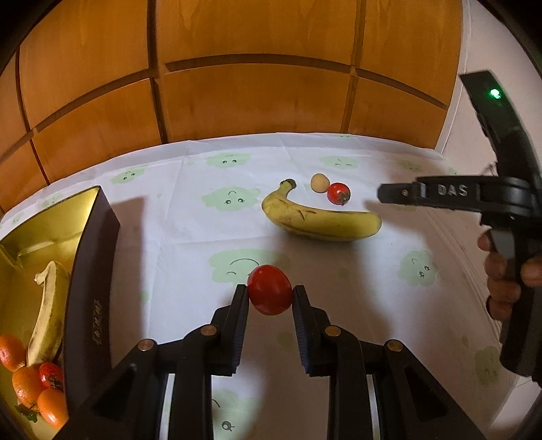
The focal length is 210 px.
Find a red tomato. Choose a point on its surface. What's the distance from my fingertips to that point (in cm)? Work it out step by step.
Where the fingertips would meet: at (268, 290), depth ≈ 13.1 cm
Red tomato: at (270, 289), depth ≈ 11.5 cm
Ahead = object depth − fingertip depth = 11.5 − 13.1 = -1.6 cm
Right of the fingertips ≈ 0.1 cm
Down from the fingertips ≈ -0.4 cm
Straight-line distance = √(ahead² + right² + down²) = √((-1.6)² + 0.1² + (-0.4)²) = 1.7 cm
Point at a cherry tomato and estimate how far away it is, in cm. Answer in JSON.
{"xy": [339, 194], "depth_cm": 22.7}
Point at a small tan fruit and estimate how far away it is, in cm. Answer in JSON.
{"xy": [319, 183], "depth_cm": 24.3}
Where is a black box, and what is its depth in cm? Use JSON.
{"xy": [91, 271], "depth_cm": 11.7}
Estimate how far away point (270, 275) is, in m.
0.118
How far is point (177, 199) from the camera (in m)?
0.231
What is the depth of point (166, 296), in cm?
15.0
